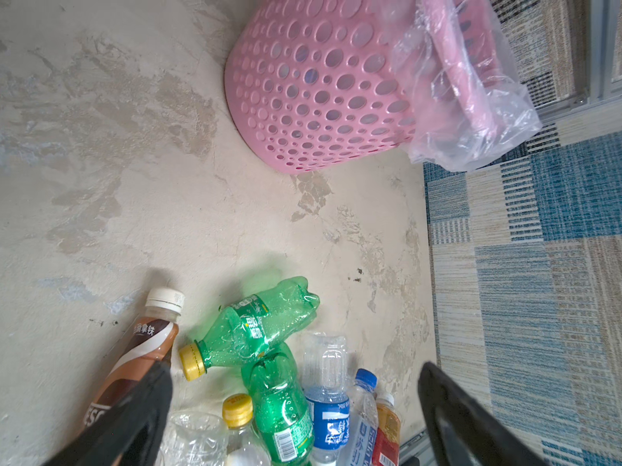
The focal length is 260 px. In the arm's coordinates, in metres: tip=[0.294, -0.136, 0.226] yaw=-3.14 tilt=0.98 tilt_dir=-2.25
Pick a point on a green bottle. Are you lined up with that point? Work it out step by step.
Green bottle: pixel (269, 376)
Where the gripper would land, going straight down: (147, 329)
Offset right in the image ≈ 0.117 m
Offset up in the image ≈ -0.052 m
Image right, in the arm's axes = (cos(yaw), sin(yaw)) = (cos(-3.14), sin(-3.14)) = (-1.000, -0.002)
Image up, in the arm's axes = (-sin(yaw), cos(yaw)) = (0.002, -1.000)
Move = offset right * image right + offset up * image up = 0.117 * (-1.000, -0.002) + (-0.052) * (0.002, -1.000) = (-0.117, 0.052) m
Goal = tip + move = (0.294, -0.136) + (-0.117, 0.052) = (0.177, -0.084) m
Length of the move = sqrt((-0.117)^2 + 0.052^2) = 0.128 m
Lined up (within 0.02 m)? 0.128 >= 0.02, so no
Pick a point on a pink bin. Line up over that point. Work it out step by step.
Pink bin: pixel (318, 104)
Where the gripper would land, going straight down: (147, 329)
Offset right in the image ≈ 0.101 m
Offset up in the image ≈ 0.198 m
Image right, in the arm's axes = (cos(yaw), sin(yaw)) = (cos(-3.14), sin(-3.14)) = (-1.000, -0.002)
Image up, in the arm's axes = (-sin(yaw), cos(yaw)) = (0.002, -1.000)
Move = offset right * image right + offset up * image up = 0.101 * (-1.000, -0.002) + 0.198 * (0.002, -1.000) = (-0.101, -0.198) m
Goal = tip + move = (0.294, -0.136) + (-0.101, -0.198) = (0.193, -0.334) m
Length of the move = sqrt((-0.101)^2 + (-0.198)^2) = 0.222 m
Already lined up (within 0.02 m)? 0.222 >= 0.02, so no
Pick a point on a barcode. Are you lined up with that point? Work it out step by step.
Barcode: pixel (282, 437)
Where the gripper would land, going straight down: (147, 329)
Offset right in the image ≈ 0.136 m
Offset up in the image ≈ -0.110 m
Image right, in the arm's axes = (cos(yaw), sin(yaw)) = (cos(-3.14), sin(-3.14)) = (-1.000, -0.002)
Image up, in the arm's axes = (-sin(yaw), cos(yaw)) = (0.002, -1.000)
Move = offset right * image right + offset up * image up = 0.136 * (-1.000, -0.002) + (-0.110) * (0.002, -1.000) = (-0.136, 0.110) m
Goal = tip + move = (0.294, -0.136) + (-0.136, 0.110) = (0.158, -0.026) m
Length of the move = sqrt((-0.136)^2 + 0.110^2) = 0.175 m
Lined up (within 0.02 m)? 0.175 >= 0.02, so no
